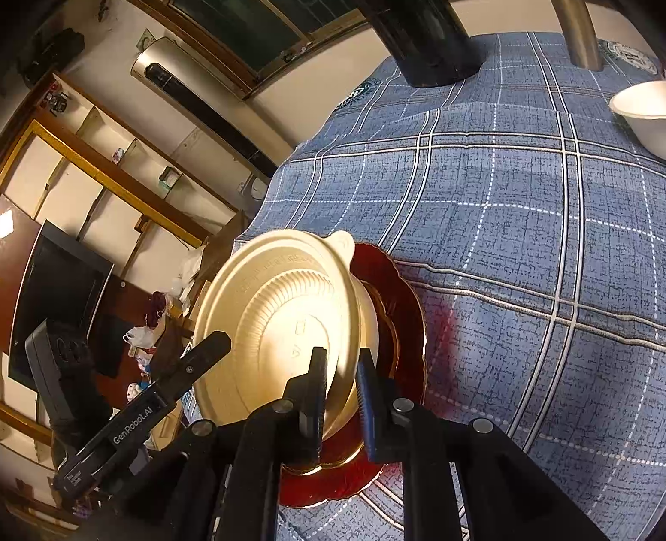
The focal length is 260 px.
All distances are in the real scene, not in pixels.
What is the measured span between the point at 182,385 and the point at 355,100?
1.703ft

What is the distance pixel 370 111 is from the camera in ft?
1.266

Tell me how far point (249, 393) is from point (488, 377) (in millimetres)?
166

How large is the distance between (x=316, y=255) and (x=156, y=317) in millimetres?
2007

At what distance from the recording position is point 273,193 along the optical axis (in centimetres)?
41.2

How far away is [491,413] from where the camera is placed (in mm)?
116

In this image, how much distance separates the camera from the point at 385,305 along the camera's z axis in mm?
155

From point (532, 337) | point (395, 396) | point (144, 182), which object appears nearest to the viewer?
point (395, 396)

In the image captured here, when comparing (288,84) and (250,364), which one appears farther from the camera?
(288,84)

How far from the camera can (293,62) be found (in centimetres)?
127.5

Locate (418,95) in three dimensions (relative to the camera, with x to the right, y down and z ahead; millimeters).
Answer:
(134, -282, 339)

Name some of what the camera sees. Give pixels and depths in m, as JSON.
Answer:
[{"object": "red plate", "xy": [407, 318], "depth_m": 0.141}]

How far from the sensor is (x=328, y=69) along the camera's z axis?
1.259 metres

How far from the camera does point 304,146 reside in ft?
1.390

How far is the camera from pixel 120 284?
1.481 metres

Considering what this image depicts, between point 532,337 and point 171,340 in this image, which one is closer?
point 532,337

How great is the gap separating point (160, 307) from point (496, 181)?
206.8 centimetres

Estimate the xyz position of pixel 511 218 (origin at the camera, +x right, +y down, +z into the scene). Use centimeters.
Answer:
(13.7, -4.2, 16.8)
